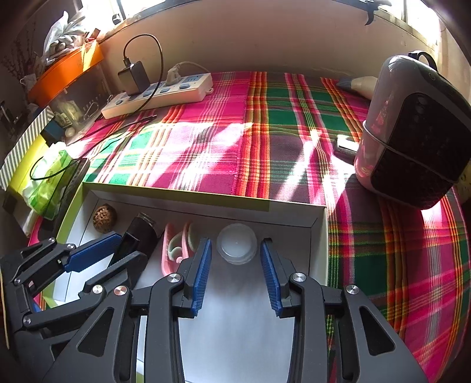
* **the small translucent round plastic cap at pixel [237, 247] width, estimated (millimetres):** 28
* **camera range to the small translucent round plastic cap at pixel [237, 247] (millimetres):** 115
